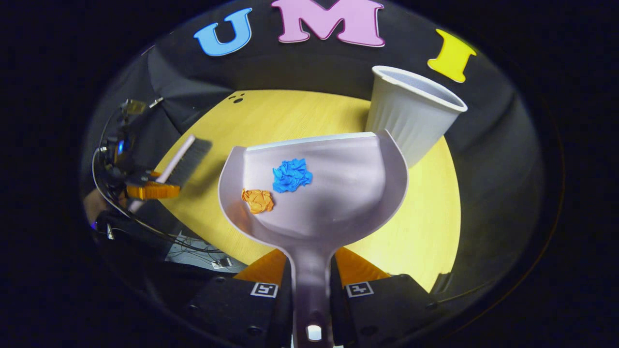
Question: What's the length of the vector from the garbage bin located at (410, 113) to the dustpan located at (338, 193)? Report lengths in centimeters. Digits only.
Answer: 18.7

Question: distance between the desktop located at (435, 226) and the smaller crumpled orange paper ball located at (258, 200)? Report lengths in centimeters. Digits only.
Answer: 38.4

Question: Exceeds 10 centimetres in width: the crumpled blue paper ball located at (292, 174)?
Answer: No

